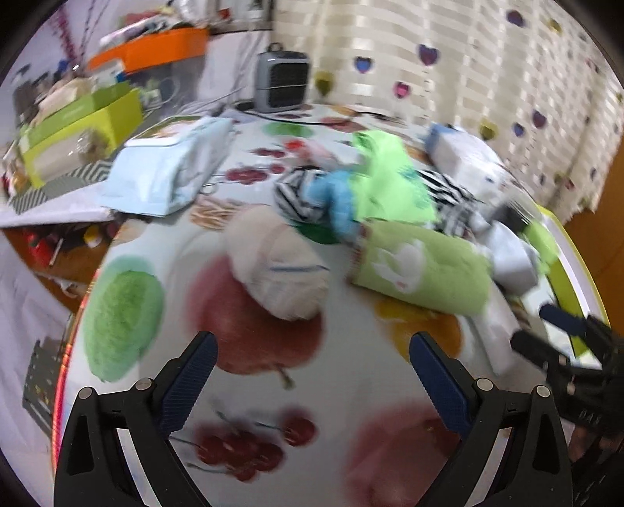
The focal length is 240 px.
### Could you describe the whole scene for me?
Black gripper jaws frame a table covered in a fruit print, with a heap of green, striped, blue and beige cloth items on it. A pale blue package and a small dark grey appliance sit toward the back, next to a cluttered surface with green and orange containers on the left. A light curtain with coloured hearts hangs behind the table.

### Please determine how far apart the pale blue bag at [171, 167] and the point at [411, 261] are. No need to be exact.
Straight line: 8 in.

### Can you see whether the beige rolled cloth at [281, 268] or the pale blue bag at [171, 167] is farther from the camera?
The pale blue bag, by depth.

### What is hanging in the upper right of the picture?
It is a pale curtain dotted with colourful hearts.

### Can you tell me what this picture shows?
A robot gripper reaches over a table with a fruit-patterned cover, where rolled and bundled cloths are piled up.

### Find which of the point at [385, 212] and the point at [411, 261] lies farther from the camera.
The point at [385, 212] is farther.

